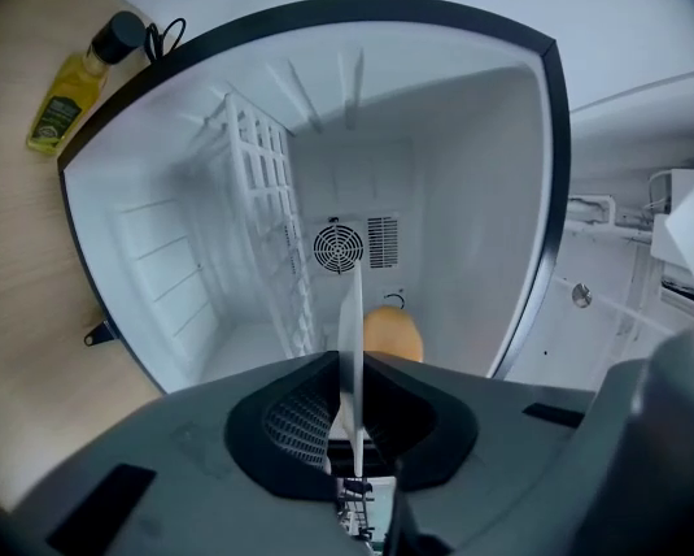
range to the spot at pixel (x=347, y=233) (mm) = 291
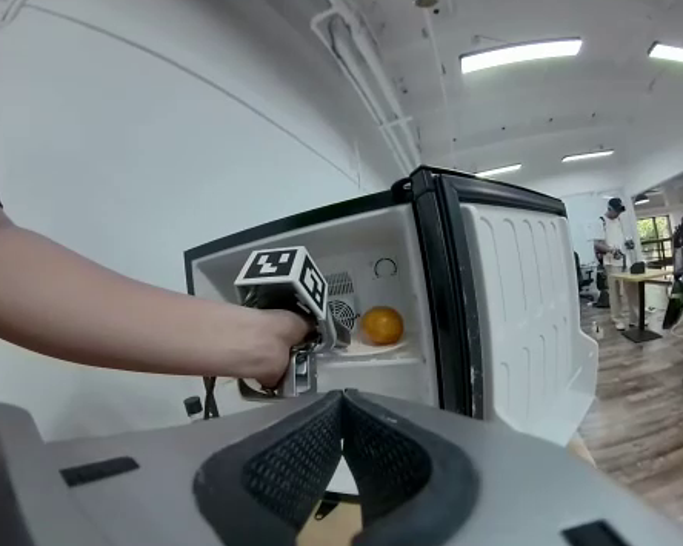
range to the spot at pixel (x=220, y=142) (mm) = 827
